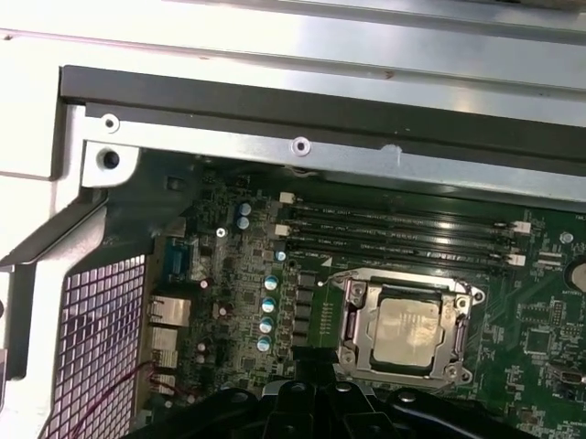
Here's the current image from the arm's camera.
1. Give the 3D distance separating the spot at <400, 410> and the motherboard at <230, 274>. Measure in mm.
163 millimetres
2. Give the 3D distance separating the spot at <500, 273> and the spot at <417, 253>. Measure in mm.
55 millimetres
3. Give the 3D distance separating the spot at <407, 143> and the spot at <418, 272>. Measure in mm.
169 millimetres
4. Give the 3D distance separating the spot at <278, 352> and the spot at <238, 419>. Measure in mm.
152 millimetres
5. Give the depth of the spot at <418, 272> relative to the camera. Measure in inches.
9.6 inches
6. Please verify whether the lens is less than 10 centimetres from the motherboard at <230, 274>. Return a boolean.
False
